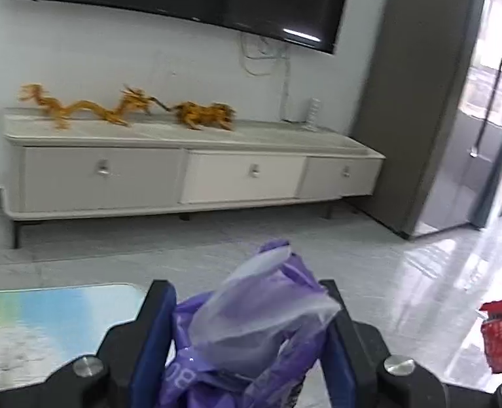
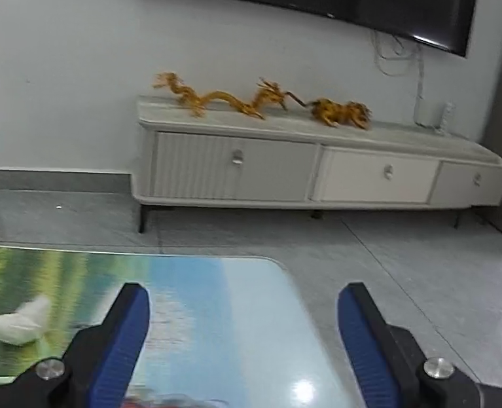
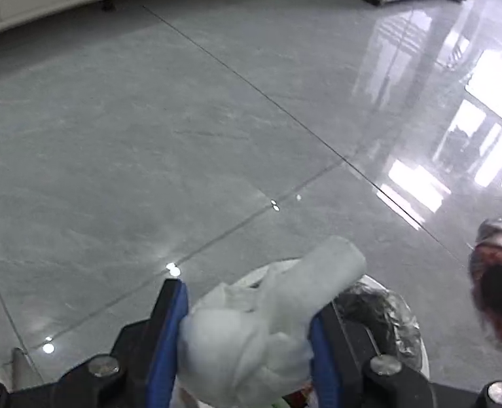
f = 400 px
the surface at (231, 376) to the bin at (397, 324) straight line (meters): 0.35
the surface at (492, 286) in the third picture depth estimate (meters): 0.13
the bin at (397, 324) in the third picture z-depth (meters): 0.39
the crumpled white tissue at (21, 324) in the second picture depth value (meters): 0.32
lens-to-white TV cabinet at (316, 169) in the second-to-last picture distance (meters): 1.47
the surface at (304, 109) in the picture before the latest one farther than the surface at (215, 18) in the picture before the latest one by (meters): 0.23
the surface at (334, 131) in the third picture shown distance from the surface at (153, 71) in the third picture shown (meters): 0.53
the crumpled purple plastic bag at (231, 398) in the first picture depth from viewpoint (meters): 0.09
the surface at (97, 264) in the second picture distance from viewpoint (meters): 0.46
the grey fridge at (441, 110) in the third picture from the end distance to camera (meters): 1.86
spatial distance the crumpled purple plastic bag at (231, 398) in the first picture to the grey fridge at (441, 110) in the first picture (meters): 2.08
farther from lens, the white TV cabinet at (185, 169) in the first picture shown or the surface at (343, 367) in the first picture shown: white TV cabinet at (185, 169) in the first picture shown
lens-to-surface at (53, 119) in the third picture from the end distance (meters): 1.25
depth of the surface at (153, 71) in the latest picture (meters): 1.07
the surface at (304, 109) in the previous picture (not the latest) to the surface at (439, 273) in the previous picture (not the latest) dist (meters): 0.87
